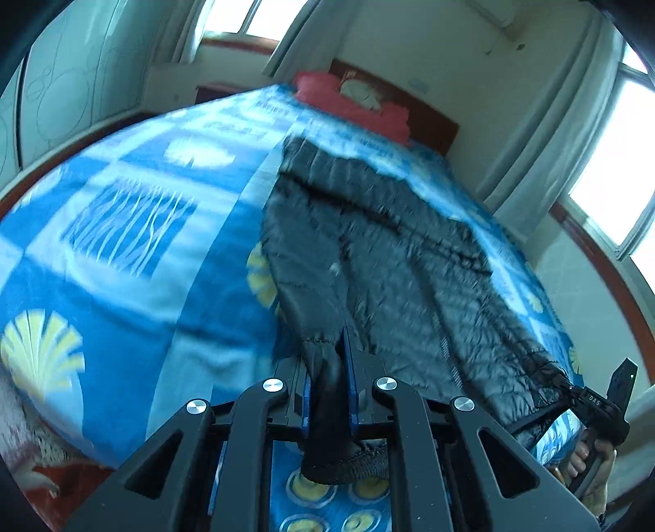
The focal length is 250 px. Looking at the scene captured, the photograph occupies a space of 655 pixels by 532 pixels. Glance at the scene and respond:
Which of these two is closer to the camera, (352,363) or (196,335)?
(352,363)

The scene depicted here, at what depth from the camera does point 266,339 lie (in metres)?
0.216

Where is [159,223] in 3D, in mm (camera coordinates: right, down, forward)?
(-204, -59, 244)

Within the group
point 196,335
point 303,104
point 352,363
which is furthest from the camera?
point 303,104

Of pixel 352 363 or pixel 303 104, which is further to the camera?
pixel 303 104

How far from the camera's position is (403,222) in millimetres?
464

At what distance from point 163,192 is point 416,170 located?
3.337ft

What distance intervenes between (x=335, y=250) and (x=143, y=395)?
263 millimetres

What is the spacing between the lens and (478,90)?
1.416 meters

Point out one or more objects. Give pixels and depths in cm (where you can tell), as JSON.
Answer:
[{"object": "blue bedspread", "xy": [123, 245], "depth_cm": 20.0}, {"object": "red pillow", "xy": [348, 102], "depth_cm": 129.3}, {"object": "pale wardrobe", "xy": [61, 82]}, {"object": "black quilted puffer jacket", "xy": [389, 245], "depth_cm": 39.1}]

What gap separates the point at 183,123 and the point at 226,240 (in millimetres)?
446

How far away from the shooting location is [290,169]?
38.7 centimetres

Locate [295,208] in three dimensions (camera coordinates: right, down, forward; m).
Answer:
(-0.049, -0.091, 0.340)

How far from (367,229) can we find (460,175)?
5.165 feet

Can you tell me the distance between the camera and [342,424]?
96 mm

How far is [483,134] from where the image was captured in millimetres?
1335

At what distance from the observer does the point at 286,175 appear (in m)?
0.385

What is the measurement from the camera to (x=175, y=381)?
0.153 metres
